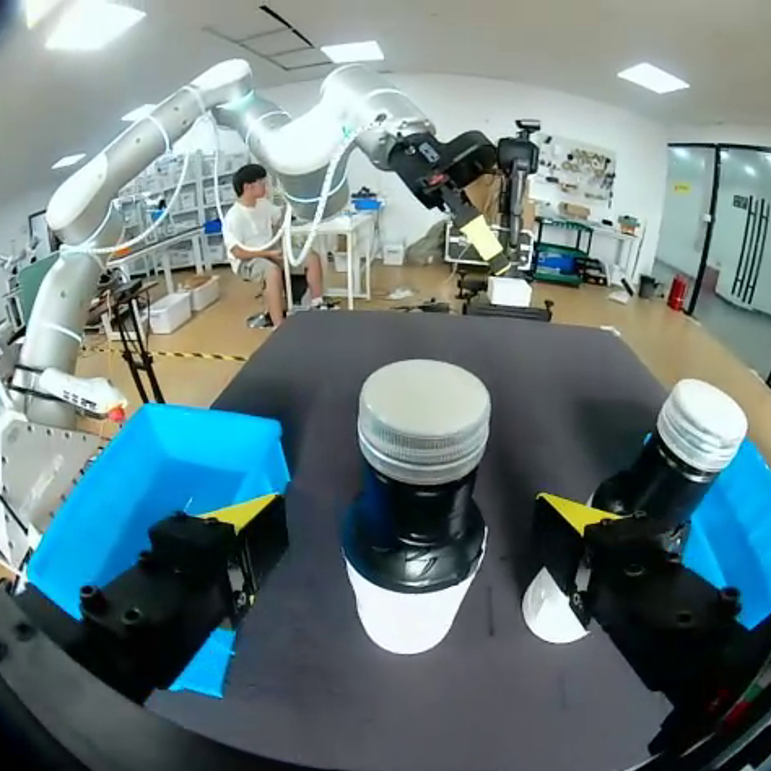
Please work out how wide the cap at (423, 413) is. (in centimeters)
It's about 3.7cm across.
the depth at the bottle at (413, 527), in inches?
The camera is 4.2in from the bottle at (413, 527).
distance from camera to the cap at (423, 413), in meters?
Roughly 0.093m from the viewpoint.
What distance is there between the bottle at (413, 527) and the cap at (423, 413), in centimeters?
It comes to 4.2cm.
